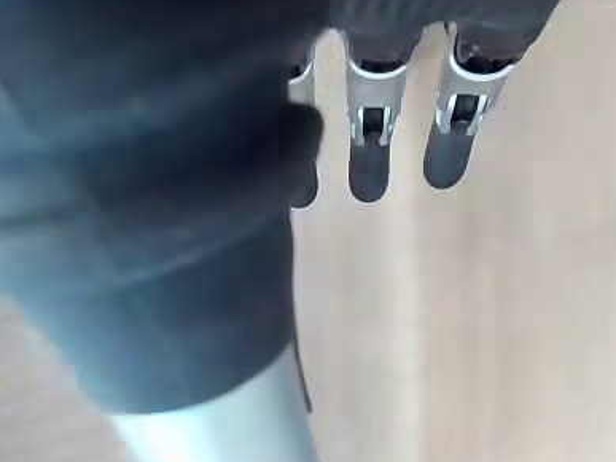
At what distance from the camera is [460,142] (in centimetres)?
15.2

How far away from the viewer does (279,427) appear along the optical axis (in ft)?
0.359

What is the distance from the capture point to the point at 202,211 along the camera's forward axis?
0.054 meters

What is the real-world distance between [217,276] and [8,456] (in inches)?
23.29

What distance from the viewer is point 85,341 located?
0.060 m

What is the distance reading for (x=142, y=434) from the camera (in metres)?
0.072

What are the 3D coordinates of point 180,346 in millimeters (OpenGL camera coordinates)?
(-17, -15, -63)

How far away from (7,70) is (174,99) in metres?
0.014

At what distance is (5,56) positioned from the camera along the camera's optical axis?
1.70 inches

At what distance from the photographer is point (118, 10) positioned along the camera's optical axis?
4.5 cm

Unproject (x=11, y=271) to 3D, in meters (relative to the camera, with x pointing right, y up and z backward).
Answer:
(-0.032, -0.005, -0.053)

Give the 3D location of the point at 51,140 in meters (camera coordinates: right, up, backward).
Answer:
(-0.023, 0.008, -0.047)

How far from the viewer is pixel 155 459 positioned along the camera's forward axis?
0.083 metres

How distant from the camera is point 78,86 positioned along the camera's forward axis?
0.045m

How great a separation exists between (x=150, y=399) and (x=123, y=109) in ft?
0.132

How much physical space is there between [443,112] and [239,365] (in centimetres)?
9.7

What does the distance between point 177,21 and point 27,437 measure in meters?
0.605
